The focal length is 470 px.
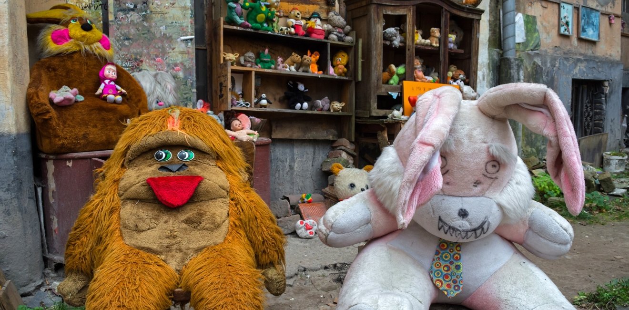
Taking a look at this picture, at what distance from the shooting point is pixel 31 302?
110 inches

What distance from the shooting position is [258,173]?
4180 millimetres

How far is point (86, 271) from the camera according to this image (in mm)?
2002

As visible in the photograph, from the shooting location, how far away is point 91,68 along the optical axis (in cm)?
321

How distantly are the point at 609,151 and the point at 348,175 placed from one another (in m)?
6.36

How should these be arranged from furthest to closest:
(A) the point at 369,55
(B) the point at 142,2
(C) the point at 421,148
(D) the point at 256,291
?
(A) the point at 369,55 > (B) the point at 142,2 > (D) the point at 256,291 > (C) the point at 421,148

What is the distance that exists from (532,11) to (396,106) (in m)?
3.28

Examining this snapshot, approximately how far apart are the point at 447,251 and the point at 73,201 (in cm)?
239

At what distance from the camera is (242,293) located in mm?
1786

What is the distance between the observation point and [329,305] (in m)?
2.79

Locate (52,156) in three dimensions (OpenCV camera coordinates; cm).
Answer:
(-167, 1, 302)

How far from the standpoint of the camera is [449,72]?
594cm

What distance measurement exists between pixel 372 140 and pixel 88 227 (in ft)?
12.3

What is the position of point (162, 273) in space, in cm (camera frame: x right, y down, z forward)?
(-59, 46, 183)

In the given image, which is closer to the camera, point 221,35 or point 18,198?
point 18,198

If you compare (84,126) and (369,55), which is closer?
(84,126)

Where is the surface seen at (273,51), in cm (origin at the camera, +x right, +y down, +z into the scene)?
(-44, -112, 513)

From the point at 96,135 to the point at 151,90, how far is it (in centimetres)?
62

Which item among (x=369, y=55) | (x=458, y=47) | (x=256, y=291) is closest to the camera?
(x=256, y=291)

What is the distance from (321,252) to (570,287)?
1.79m

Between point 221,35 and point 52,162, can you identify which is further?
point 221,35

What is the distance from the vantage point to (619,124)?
9.00 meters

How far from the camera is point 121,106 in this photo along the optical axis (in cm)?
325
